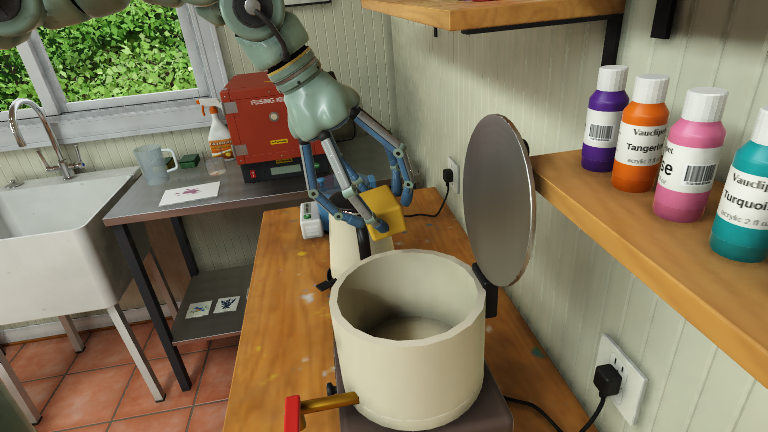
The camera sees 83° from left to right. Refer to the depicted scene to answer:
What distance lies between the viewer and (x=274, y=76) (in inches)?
19.36

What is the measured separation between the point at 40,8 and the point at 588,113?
517 millimetres

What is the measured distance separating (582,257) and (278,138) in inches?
46.13

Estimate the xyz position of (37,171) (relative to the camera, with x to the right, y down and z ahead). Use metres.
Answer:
(-1.512, -0.194, 1.912)

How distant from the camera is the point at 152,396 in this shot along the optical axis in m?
1.885

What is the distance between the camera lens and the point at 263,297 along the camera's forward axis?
102.1 centimetres

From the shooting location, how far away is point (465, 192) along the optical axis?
61.0cm

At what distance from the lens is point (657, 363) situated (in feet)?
1.681

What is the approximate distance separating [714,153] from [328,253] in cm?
95.2

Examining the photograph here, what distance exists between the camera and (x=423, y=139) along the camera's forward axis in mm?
1579

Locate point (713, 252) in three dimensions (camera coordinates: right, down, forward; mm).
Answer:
(224, 25, 298)

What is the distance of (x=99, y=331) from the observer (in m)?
2.298

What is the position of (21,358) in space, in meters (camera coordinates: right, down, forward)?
(-1.792, 0.704, 2.165)

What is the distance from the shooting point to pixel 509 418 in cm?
54.9

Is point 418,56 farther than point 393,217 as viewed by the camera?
Yes

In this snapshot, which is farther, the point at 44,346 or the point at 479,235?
the point at 44,346

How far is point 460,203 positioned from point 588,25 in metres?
0.711

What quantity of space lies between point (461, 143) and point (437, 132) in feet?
0.793

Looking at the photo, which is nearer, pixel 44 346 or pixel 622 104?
pixel 622 104

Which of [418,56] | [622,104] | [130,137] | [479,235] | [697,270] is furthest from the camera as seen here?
[130,137]

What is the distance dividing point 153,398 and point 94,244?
0.783 m

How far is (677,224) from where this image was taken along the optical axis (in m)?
0.333

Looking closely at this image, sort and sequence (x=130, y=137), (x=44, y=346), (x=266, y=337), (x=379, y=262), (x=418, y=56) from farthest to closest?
1. (x=44, y=346)
2. (x=130, y=137)
3. (x=418, y=56)
4. (x=266, y=337)
5. (x=379, y=262)
